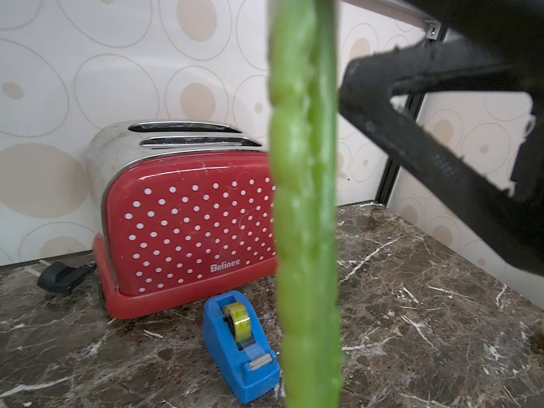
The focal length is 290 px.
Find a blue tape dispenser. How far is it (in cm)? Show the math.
Position in the image: (235, 338)
Endpoints: (214, 296), (263, 394)
Apparent size = √((263 - 214)² + (394 - 296)²) = 110 px
Actual size ≈ 12.2 cm
Depth = focal length · actual size / apparent size = 290 · 12.2 / 110 = 32.2 cm
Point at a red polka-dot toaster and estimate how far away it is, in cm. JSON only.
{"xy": [181, 186], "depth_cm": 31.6}
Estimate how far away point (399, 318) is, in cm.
46.3
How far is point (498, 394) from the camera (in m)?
0.382
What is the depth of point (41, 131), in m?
0.383
